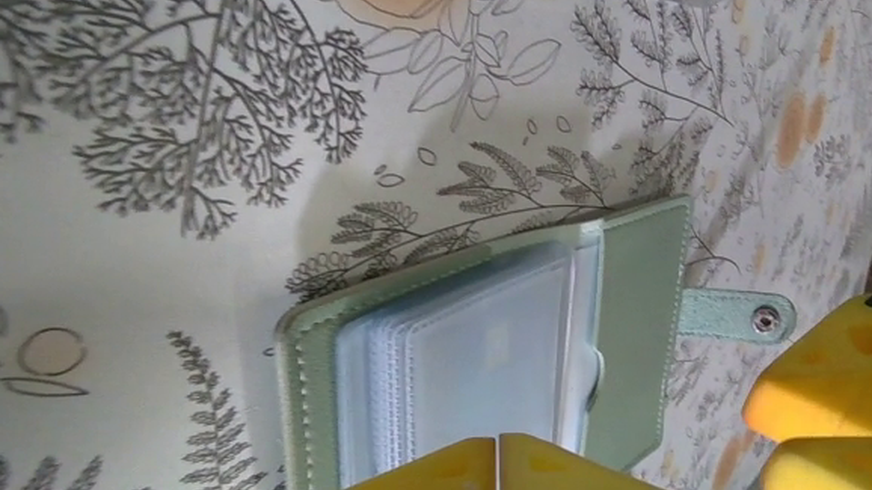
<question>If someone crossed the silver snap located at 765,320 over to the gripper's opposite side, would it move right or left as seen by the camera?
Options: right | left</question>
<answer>left</answer>
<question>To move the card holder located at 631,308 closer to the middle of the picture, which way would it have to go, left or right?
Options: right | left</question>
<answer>left</answer>
